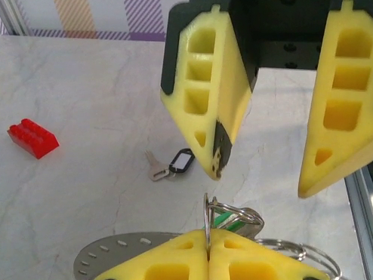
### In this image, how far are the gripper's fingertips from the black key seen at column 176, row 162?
26.5cm

